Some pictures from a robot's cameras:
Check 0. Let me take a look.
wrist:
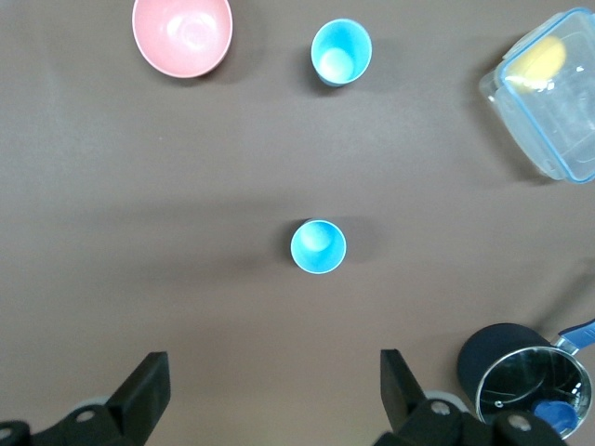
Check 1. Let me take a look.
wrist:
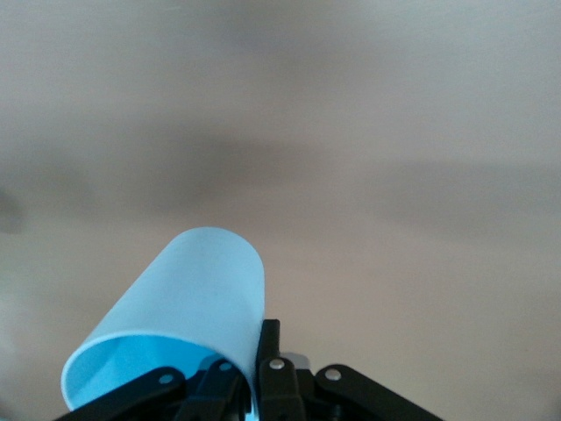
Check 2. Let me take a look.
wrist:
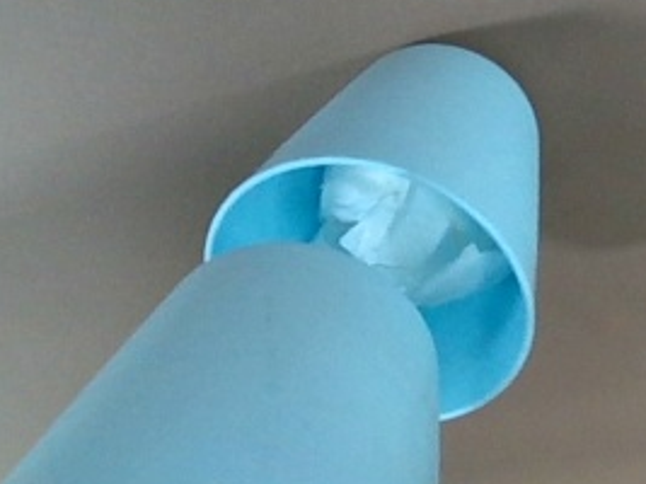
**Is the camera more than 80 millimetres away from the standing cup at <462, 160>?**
Yes

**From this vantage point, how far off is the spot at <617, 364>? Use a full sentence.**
The picture puts the spot at <617, 364> at a depth of 300 millimetres.

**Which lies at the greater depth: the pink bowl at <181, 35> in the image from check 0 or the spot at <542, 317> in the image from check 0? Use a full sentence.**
Comparing how far the pink bowl at <181, 35> in the image from check 0 and the spot at <542, 317> in the image from check 0 are from the camera, the farther is the spot at <542, 317> in the image from check 0.

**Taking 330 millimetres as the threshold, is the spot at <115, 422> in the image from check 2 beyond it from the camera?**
No

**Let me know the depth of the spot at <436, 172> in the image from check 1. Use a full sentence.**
The spot at <436, 172> in the image from check 1 lies at roughly 287 millimetres from the camera.

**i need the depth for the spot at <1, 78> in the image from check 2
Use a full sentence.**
Relative to the camera, the spot at <1, 78> in the image from check 2 sits at a depth of 307 millimetres.

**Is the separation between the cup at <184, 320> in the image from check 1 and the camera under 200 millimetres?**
Yes

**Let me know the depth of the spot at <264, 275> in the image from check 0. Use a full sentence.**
The distance between the camera and the spot at <264, 275> in the image from check 0 comes out to 593 millimetres.

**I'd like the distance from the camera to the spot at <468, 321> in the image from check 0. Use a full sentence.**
Relative to the camera, the spot at <468, 321> in the image from check 0 sits at a depth of 604 millimetres.

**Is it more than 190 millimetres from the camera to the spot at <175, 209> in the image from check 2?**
Yes

